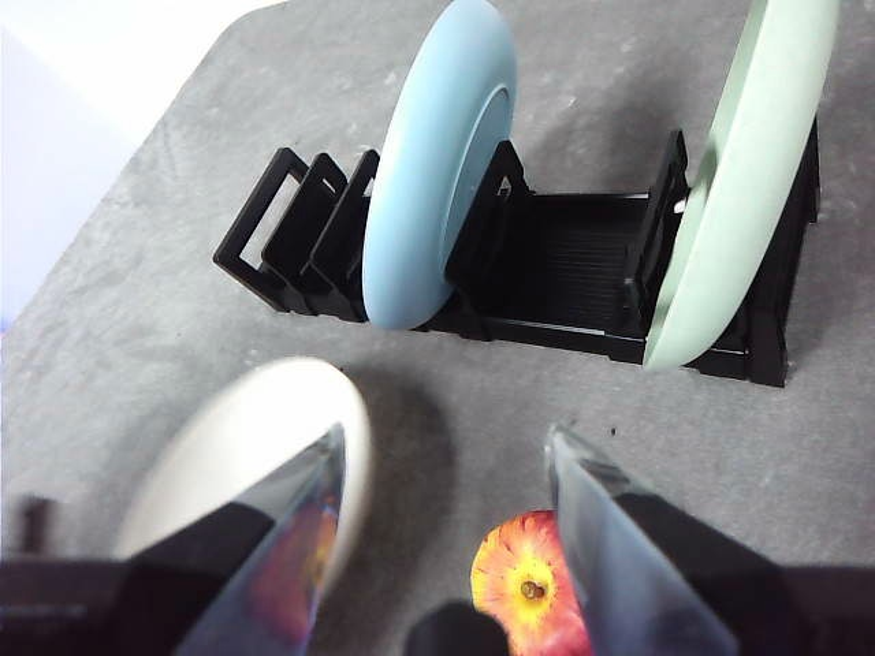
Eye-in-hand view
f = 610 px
Question: Along the line the hand is pointing, how far ahead of the fingertips does the apple at (521, 581) lie?
Answer: 3.7 in.

Question: The gripper needs to line up with the apple at (521, 581); what side-to-side move does that take?
Answer: 1.3 in right.

Question: The apple at (521, 581): how far above or below the gripper axis, as the wrist camera sees it?
Answer: 5.0 in down.

